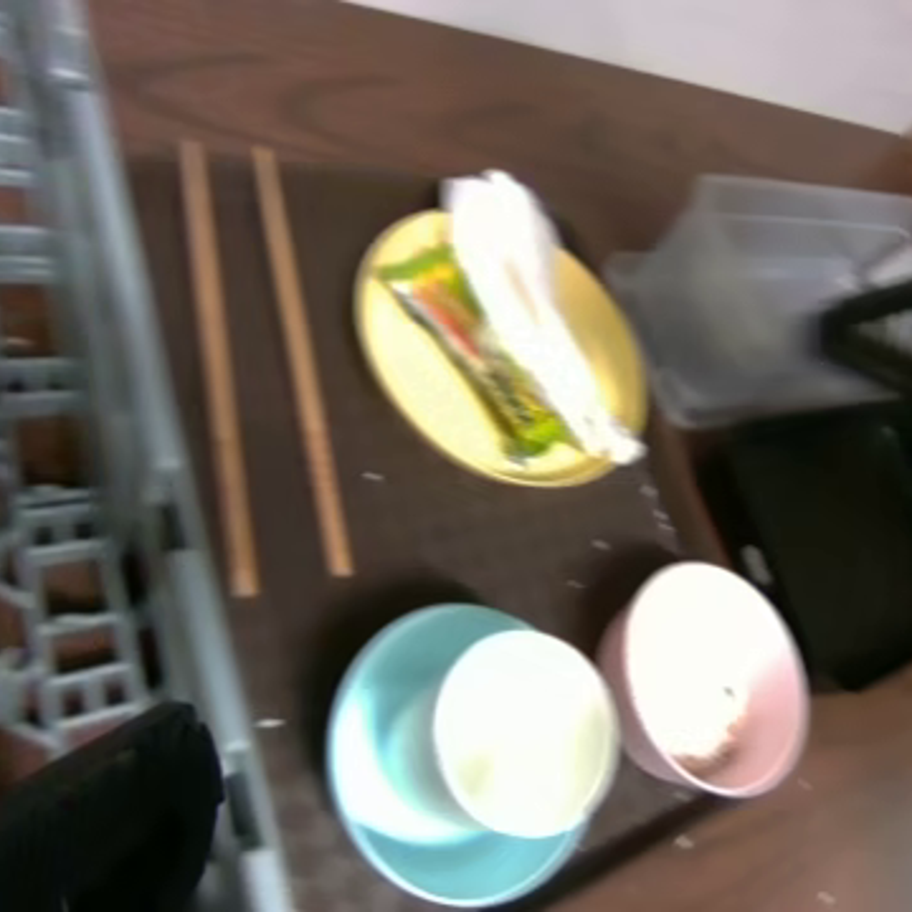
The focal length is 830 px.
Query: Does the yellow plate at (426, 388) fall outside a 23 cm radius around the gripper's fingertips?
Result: Yep
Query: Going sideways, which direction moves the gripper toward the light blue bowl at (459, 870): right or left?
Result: Left
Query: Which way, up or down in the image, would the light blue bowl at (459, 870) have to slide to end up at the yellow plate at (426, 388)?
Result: Up
